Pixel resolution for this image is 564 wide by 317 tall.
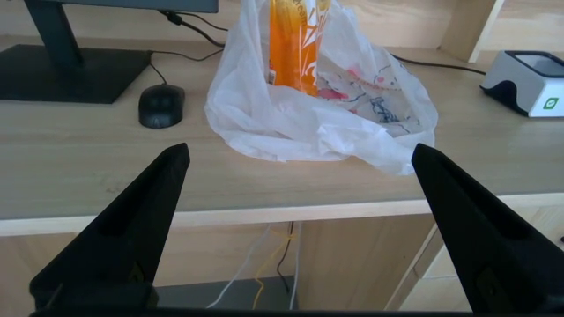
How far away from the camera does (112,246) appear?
0.249 ft

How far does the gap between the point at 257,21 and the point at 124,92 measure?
21.6cm

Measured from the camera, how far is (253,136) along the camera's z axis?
0.30m

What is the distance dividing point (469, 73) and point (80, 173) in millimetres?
659

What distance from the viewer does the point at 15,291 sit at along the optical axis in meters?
0.68

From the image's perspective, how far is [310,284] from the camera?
35.14 inches

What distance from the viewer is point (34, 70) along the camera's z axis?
42.5cm

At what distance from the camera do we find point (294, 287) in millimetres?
1077

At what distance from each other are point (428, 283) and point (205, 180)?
32.0cm

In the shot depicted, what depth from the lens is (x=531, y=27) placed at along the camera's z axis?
2.272 feet

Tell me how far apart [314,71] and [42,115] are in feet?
1.09

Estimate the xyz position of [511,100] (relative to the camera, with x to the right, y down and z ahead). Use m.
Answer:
(0.350, -0.100, 0.442)

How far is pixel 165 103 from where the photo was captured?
1.144 feet

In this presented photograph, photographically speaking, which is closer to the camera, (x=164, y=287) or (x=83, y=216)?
(x=83, y=216)

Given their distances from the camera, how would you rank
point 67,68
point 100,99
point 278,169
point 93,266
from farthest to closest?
point 67,68 > point 100,99 > point 278,169 > point 93,266

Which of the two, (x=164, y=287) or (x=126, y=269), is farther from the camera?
(x=164, y=287)

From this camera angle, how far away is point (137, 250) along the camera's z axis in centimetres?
8.3

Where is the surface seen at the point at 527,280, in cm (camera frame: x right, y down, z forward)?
(5.9, 2.7, 7.0)

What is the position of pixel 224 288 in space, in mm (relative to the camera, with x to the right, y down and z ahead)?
(-222, 468, 1115)

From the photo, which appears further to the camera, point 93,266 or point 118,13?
point 118,13

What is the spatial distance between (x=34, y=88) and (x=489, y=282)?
0.51m

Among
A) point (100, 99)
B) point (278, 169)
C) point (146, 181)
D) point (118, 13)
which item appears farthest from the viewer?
point (118, 13)

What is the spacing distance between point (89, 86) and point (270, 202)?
32.5cm
